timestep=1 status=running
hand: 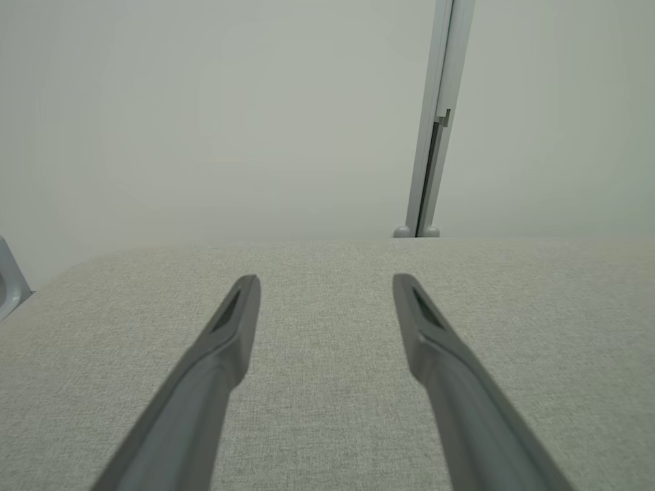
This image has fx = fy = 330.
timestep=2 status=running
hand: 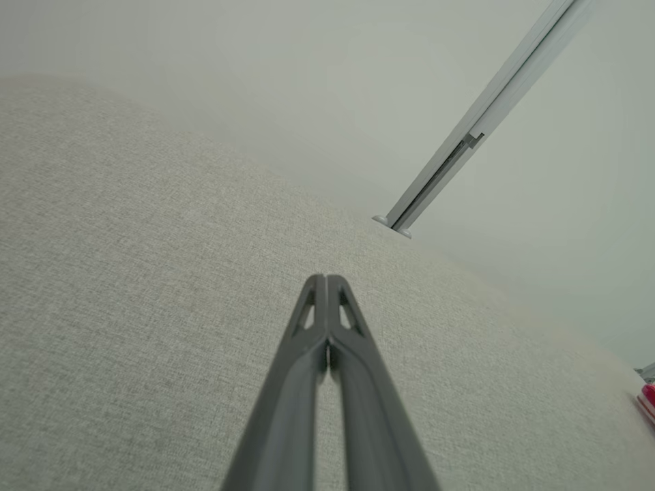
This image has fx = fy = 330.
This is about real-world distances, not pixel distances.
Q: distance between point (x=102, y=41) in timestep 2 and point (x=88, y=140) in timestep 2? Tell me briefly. 53.0 cm
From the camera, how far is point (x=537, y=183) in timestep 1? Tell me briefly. Approximately 77.8 cm.
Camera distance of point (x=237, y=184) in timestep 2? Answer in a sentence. It's 35.1 cm away.
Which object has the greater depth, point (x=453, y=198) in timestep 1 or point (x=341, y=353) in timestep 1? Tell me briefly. Point (x=453, y=198) in timestep 1.
